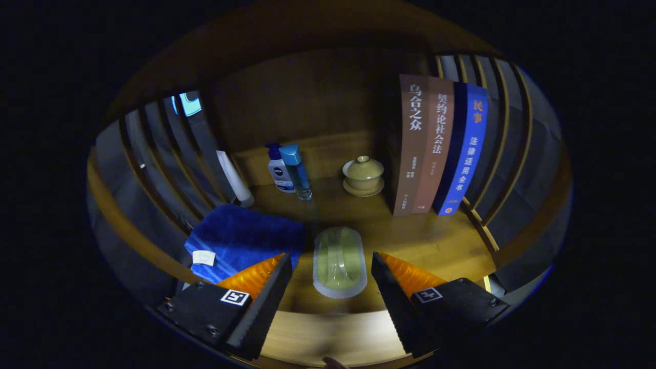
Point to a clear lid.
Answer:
(339,261)

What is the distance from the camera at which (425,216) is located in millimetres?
279

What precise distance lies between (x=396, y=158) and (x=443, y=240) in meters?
0.178

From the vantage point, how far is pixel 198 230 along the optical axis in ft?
0.692

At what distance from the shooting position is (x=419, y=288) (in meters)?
0.073

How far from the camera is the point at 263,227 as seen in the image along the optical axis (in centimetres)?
23.7

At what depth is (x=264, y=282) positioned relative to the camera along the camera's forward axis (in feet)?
0.290

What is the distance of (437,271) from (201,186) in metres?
0.460

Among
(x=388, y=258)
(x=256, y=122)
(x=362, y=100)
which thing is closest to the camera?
(x=388, y=258)

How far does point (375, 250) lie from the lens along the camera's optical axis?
0.243 m

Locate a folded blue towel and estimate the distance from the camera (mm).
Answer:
[246,238], 220 mm

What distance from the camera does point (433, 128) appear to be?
0.567 ft

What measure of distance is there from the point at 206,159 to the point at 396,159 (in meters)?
0.374

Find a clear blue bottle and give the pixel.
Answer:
[297, 171]

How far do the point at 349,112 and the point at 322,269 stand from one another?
330 millimetres

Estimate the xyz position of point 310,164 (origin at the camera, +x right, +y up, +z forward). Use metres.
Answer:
(-0.053, 0.077, 0.404)

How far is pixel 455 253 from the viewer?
19.9 cm

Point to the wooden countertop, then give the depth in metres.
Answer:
(435, 246), 0.223 metres

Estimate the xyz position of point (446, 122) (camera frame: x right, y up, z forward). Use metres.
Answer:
(0.149, 0.103, 0.163)

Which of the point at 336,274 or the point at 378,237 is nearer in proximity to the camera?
the point at 336,274

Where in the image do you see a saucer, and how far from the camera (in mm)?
(364,193), 340 mm

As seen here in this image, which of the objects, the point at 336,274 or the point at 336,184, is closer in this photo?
the point at 336,274
